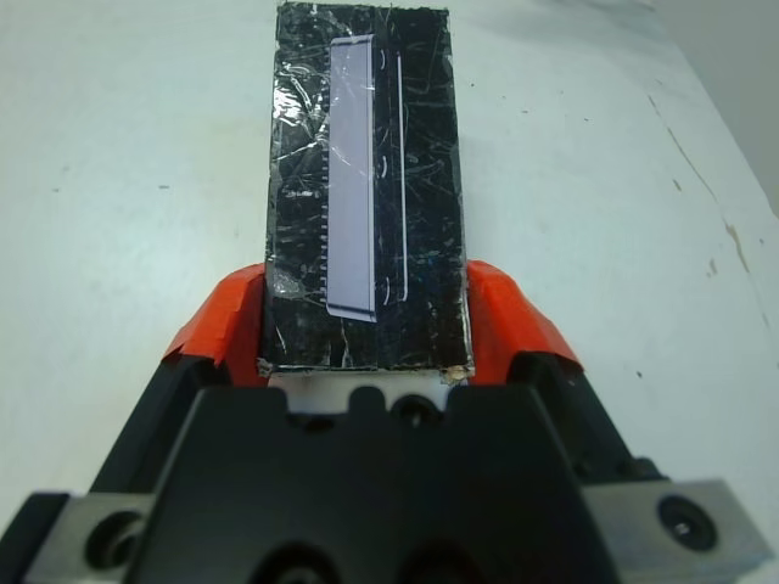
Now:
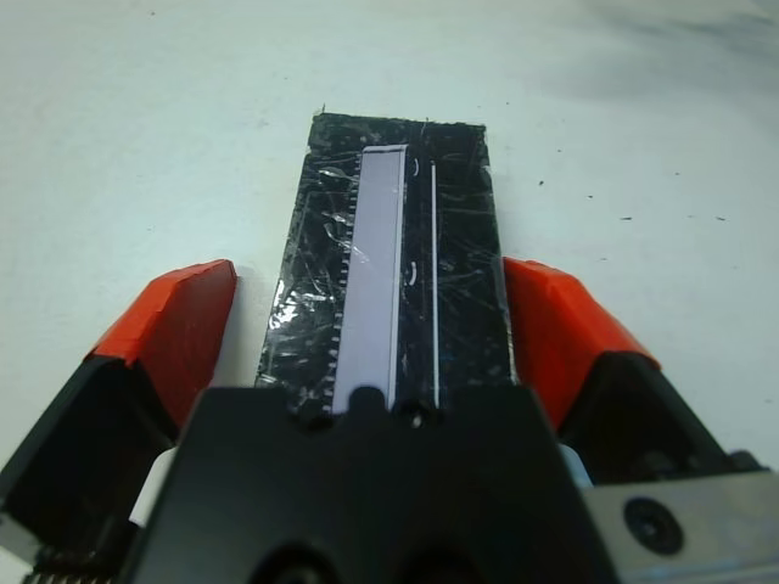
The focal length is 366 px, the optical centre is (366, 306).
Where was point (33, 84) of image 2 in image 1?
out of view
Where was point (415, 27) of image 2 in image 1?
out of view
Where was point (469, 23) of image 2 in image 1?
out of view
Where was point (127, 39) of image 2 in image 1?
out of view
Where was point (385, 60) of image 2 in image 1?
out of view
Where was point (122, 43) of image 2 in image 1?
out of view
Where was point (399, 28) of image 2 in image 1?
out of view
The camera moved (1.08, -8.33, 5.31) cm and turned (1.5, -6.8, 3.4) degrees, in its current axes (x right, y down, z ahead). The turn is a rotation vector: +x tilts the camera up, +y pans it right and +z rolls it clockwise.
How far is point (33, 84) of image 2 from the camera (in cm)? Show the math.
Match in image 1: out of view, so can't triangulate
Estimated depth ≈ 17.9 cm
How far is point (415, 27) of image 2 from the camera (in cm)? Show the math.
Match in image 1: out of view, so can't triangulate
Estimated depth ≈ 21.2 cm
